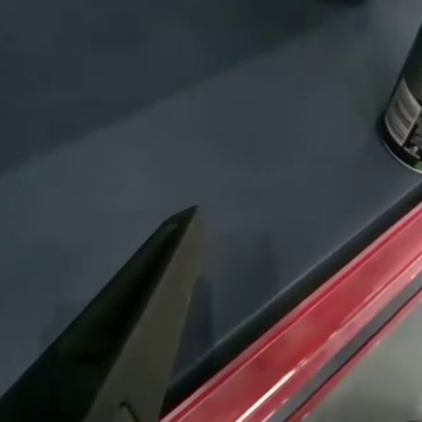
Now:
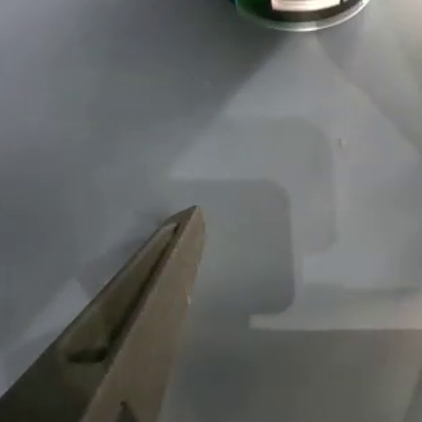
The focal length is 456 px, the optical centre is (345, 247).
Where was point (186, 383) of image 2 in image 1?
[215, 161]
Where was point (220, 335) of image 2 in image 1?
[237, 147]
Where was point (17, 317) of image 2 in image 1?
[140, 112]
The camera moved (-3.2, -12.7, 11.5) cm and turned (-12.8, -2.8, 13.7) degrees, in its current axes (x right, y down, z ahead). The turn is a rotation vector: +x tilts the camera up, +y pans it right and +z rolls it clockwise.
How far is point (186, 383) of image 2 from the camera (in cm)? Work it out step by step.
Match in image 1: (215, 161)
Lens distortion: small
Corrected for the turn = (215, 161) rotated by (12.8, 2.8, -13.7) degrees = (202, 85)
Shift in y = 85 − 383 = -298 px
Pixels from centre = 85 − 247 = -162 px
Depth = (focal length × move down − pixels from centre × move ahead) ÷ shift = (456 × (-12.7) − (-162) × 11.5) ÷ (-298) = (-5791.2 − (-1863)) ÷ (-298) = -3928.2 ÷ (-298) = 13.2 cm
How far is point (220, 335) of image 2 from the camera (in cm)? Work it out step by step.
Match in image 1: (237, 147)
Lens distortion: small
Corrected for the turn = (237, 147) rotated by (12.8, 2.8, -13.7) degrees = (219, 64)
Shift in y = 64 − 335 = -271 px
Pixels from centre = 64 − 247 = -183 px
Depth = (focal length × move down − pixels from centre × move ahead) ÷ shift = (456 × (-12.7) − (-183) × 11.5) ÷ (-271) = (-5791.2 − (-2104.5)) ÷ (-271) = -3686.7 ÷ (-271) = 13.6 cm
